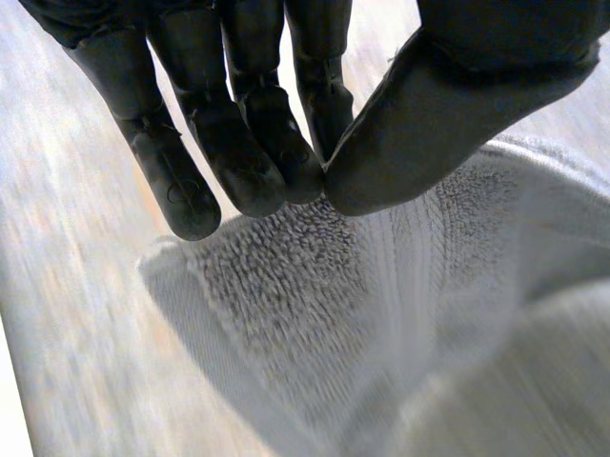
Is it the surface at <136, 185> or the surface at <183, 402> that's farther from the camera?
the surface at <136, 185>
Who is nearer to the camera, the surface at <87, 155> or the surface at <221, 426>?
the surface at <221, 426>
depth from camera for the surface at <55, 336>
469 mm
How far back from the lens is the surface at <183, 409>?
450 mm
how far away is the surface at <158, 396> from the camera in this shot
454 mm
